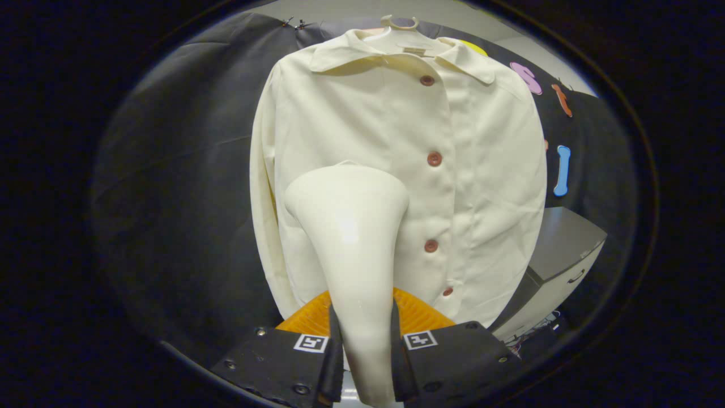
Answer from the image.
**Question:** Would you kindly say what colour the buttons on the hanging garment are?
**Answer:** The buttons are reddish brown.

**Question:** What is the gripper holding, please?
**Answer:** It is holding a glossy white object that is narrow at the bottom and flares out wider at the top.

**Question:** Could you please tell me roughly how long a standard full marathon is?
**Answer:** About 42 kilometres

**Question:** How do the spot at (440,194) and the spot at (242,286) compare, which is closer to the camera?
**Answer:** The spot at (440,194)

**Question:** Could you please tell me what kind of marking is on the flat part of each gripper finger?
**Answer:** Black and white square markers

